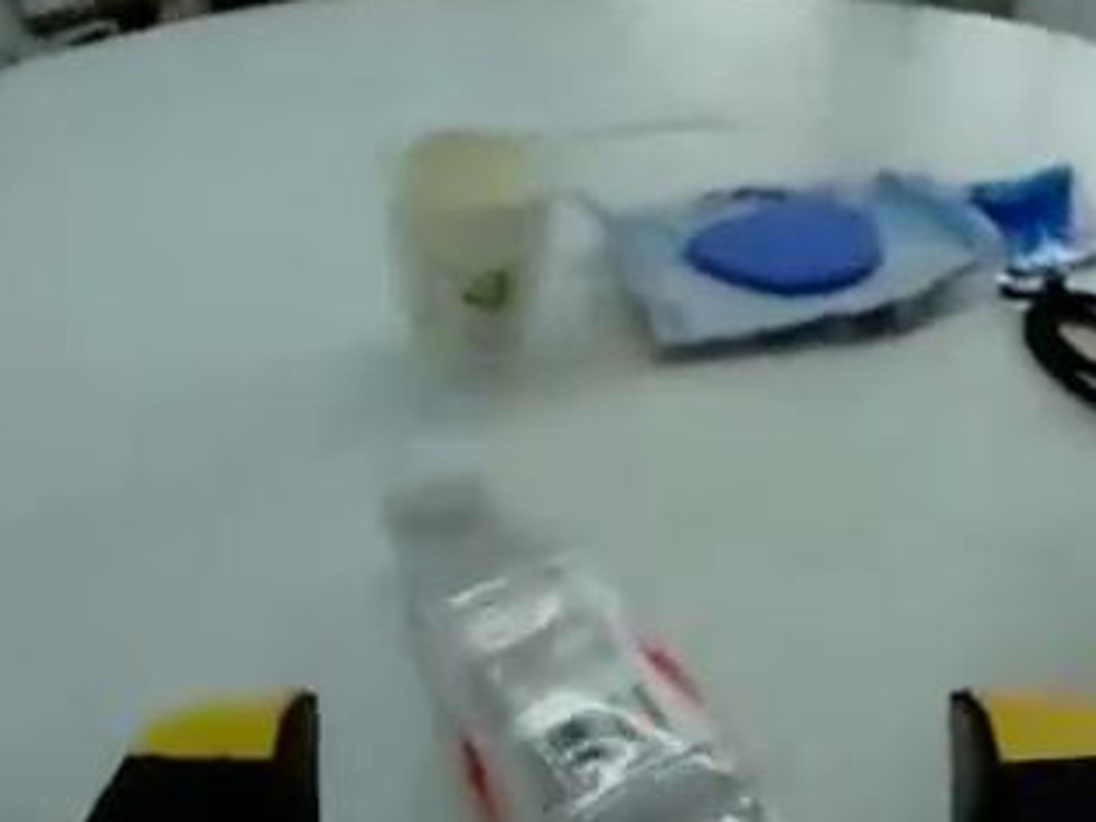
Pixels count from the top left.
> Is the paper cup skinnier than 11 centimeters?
yes
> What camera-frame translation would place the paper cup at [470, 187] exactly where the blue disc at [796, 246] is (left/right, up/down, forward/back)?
right: 14.0 centimeters, down: 0.1 centimeters, forward: 11.0 centimeters
